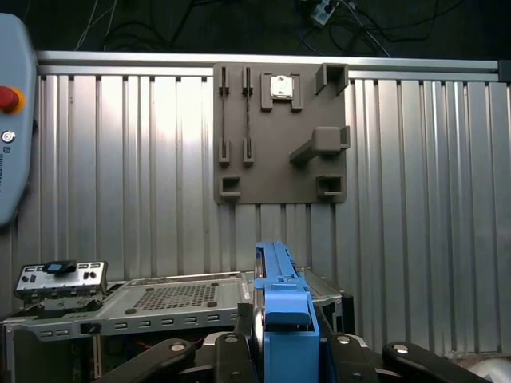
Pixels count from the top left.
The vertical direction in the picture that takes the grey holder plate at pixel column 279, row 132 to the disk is down.
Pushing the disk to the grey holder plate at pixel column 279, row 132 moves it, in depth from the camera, farther
